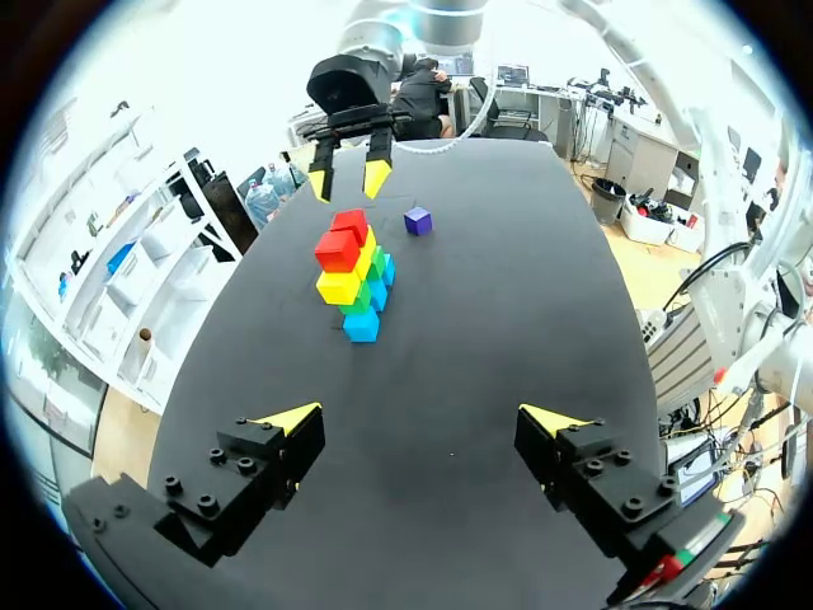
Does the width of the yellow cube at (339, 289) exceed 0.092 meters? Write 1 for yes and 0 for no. 0
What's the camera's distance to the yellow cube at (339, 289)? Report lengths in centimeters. 24.4 centimeters
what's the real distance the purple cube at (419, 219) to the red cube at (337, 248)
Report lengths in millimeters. 194 millimeters
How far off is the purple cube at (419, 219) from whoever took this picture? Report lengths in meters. 0.387 meters
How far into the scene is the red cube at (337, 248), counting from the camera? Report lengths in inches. 9.0 inches
